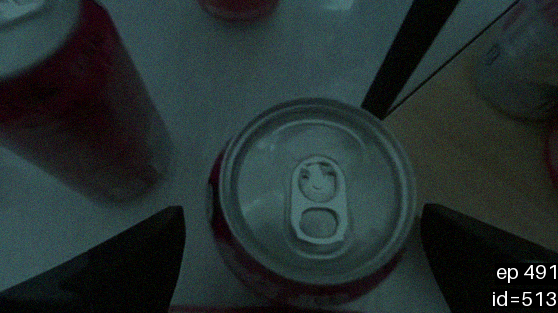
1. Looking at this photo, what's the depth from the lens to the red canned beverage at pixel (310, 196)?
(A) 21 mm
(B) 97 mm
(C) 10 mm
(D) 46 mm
B
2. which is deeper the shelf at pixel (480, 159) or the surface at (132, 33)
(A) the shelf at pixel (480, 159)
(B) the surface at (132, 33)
B
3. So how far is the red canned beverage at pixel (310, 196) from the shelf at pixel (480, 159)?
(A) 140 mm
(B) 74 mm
A
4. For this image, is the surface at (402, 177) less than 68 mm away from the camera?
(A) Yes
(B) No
B
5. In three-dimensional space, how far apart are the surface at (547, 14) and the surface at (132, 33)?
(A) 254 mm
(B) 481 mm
A
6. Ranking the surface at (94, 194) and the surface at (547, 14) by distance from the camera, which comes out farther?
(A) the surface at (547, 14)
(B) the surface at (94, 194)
B
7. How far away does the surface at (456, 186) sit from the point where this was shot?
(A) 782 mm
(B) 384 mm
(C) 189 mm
C
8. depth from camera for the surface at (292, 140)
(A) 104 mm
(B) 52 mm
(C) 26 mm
A
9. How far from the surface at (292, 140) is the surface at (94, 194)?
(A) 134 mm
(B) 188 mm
A
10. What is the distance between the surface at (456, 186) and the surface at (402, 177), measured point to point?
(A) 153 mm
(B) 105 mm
B
